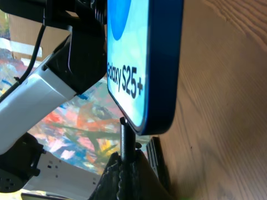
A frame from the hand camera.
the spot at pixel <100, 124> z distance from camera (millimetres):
1143
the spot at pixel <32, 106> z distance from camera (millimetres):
229
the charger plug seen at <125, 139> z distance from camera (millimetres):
85
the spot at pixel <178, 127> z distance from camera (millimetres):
517
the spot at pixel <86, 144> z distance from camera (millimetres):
1293
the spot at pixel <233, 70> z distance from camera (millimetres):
371
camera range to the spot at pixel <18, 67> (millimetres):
820
